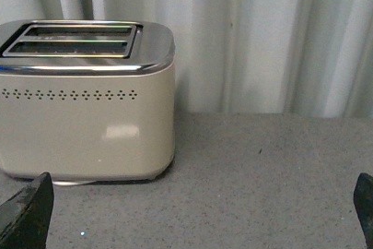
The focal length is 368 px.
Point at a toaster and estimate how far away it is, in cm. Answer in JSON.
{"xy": [78, 106], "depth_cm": 42.5}
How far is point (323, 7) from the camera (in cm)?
59.4
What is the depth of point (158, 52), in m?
0.438
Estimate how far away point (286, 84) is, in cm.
63.6
